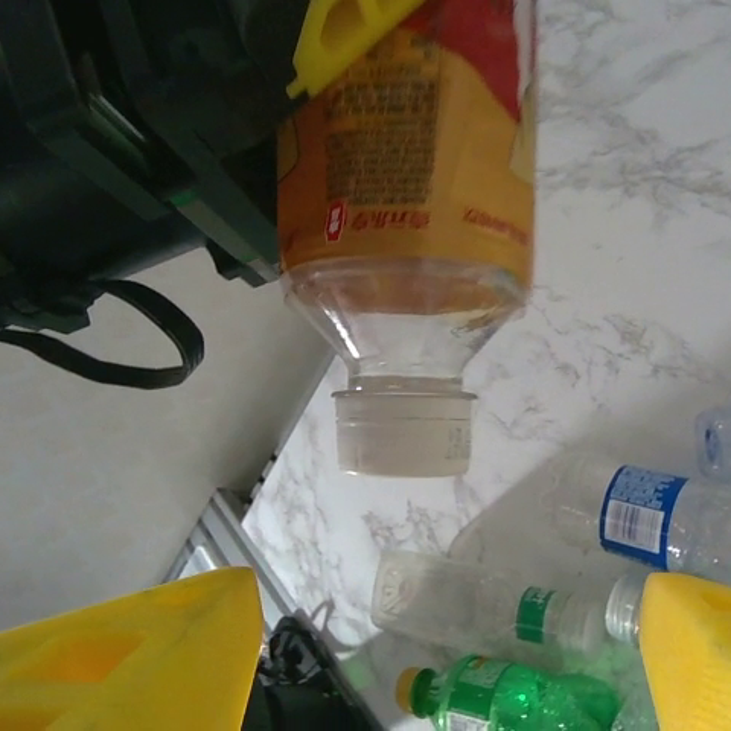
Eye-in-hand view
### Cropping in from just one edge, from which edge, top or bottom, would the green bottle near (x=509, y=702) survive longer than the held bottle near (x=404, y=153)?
top

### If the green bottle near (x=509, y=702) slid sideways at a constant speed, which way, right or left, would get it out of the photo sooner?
right

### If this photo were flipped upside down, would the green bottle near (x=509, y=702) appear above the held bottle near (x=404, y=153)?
yes

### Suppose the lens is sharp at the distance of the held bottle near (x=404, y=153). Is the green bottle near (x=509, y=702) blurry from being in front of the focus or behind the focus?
behind the focus

